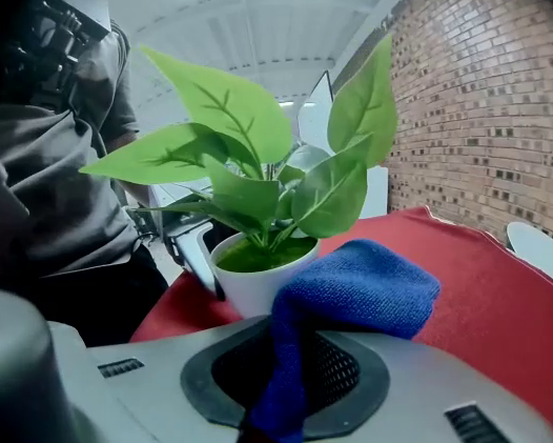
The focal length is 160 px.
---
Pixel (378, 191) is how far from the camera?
5.6 feet
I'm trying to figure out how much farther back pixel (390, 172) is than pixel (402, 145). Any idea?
1.0 feet
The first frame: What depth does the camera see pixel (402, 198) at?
5.0 feet
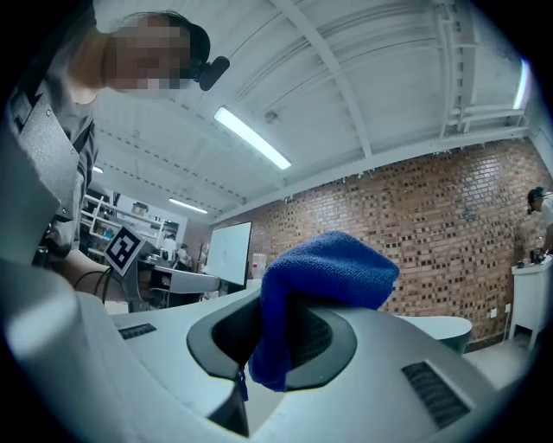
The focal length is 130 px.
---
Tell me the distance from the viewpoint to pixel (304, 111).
5.3 feet
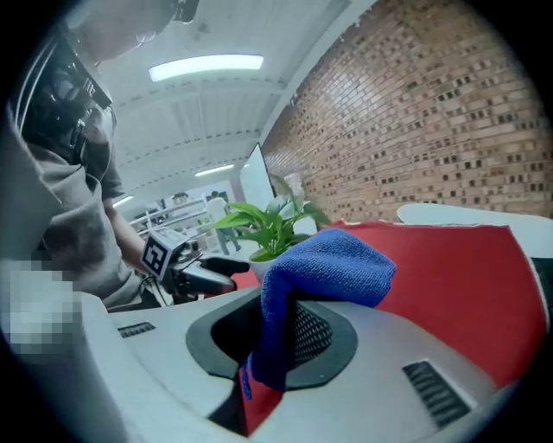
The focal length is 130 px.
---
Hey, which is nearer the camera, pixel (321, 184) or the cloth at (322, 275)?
the cloth at (322, 275)
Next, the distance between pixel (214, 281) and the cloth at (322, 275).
0.5 feet
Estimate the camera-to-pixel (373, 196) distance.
4.1 feet
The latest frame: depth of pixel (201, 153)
12.2 feet
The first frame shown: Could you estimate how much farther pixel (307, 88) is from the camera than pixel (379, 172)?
7.3 feet
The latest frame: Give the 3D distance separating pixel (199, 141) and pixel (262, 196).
9.1 feet
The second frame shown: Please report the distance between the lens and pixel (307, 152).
7.7 feet
